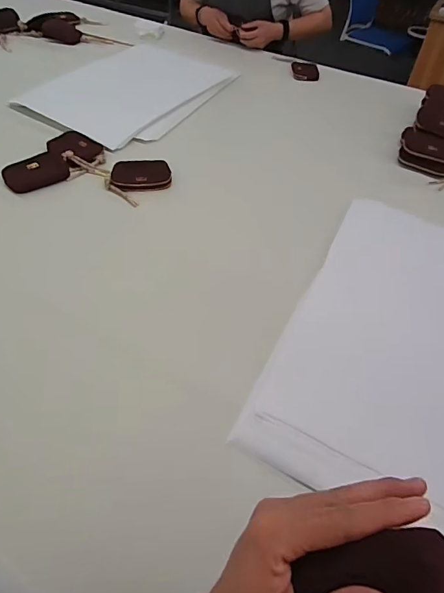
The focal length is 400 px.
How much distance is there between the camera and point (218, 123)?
0.988 m

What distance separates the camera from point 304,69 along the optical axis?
1220mm

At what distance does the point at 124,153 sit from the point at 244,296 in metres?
0.413

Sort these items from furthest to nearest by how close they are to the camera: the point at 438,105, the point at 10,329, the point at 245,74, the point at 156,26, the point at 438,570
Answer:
the point at 156,26 > the point at 245,74 > the point at 438,105 > the point at 10,329 > the point at 438,570

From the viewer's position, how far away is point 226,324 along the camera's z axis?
2.285 ft

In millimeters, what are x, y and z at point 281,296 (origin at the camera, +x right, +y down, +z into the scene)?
(103, -3, 697)

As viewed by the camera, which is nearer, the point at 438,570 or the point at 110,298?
the point at 438,570

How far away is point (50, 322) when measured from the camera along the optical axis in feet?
2.044

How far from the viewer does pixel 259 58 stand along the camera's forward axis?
4.142 feet

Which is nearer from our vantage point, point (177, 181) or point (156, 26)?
point (177, 181)

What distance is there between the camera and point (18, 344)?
60.2cm

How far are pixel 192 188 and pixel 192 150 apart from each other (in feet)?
0.459

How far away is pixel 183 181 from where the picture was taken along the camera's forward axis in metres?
0.794

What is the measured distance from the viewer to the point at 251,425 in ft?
1.645

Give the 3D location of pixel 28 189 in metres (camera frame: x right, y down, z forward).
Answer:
(-0.364, -0.202, 0.744)

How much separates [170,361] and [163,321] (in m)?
0.066

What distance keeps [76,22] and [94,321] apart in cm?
128.5

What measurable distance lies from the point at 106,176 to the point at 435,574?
0.755 m

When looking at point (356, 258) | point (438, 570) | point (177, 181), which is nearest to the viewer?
point (438, 570)

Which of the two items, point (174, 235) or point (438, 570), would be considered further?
point (174, 235)

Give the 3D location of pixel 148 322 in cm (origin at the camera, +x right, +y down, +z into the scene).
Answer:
(-12.2, 3.9, 67.5)

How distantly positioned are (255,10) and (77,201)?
41.90 inches

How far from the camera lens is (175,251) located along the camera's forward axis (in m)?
0.710
